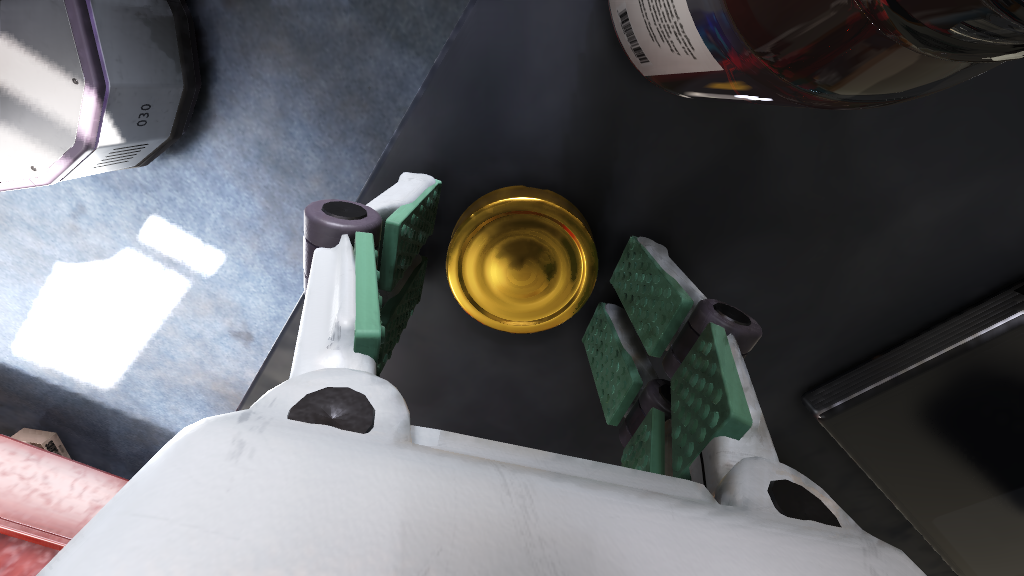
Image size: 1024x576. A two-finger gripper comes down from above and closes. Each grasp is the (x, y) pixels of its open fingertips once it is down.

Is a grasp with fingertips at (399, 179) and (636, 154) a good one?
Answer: No

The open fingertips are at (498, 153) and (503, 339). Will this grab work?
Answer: Yes

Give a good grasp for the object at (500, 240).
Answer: [[425, 259], [619, 257]]

